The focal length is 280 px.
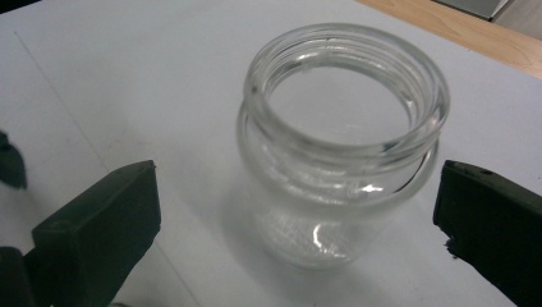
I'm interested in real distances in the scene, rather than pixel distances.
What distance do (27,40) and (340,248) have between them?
34.8 cm

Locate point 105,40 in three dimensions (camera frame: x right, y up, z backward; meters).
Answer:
(-0.163, 0.113, -0.273)

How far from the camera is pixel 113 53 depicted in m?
0.26

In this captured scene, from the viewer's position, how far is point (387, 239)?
154 millimetres

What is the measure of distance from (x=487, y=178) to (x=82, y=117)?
253 millimetres

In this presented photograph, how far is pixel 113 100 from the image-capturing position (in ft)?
0.74

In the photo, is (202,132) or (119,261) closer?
(119,261)

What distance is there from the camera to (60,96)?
0.23 metres

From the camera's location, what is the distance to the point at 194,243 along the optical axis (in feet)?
0.52

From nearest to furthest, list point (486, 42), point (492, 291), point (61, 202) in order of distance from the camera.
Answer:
point (492, 291)
point (61, 202)
point (486, 42)

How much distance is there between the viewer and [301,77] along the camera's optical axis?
9.33 inches

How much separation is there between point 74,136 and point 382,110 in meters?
0.23

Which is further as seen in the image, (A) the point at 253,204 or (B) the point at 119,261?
(A) the point at 253,204

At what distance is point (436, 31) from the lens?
0.29 meters

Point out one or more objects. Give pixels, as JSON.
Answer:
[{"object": "empty clear glass jar", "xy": [339, 159]}]

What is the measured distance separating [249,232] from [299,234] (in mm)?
29

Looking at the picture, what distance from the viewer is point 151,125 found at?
209mm

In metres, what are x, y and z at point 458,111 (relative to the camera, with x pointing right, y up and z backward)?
(0.141, 0.032, -0.206)
